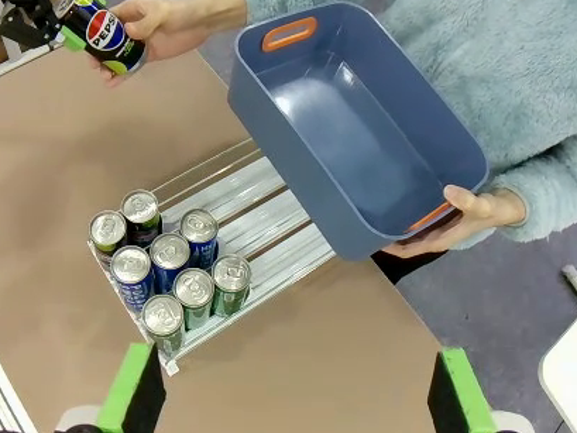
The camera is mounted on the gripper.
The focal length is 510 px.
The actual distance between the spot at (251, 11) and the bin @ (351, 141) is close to 21.7 cm.
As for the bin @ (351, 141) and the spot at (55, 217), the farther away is the spot at (55, 217).
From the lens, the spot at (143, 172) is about 84.4 cm away.
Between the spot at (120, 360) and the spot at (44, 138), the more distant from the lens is the spot at (44, 138).
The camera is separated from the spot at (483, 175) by 58.5 cm.
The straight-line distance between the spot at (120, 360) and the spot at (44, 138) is 42.8 cm.
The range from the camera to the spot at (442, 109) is 59.9 cm.
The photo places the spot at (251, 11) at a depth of 62.9 cm.
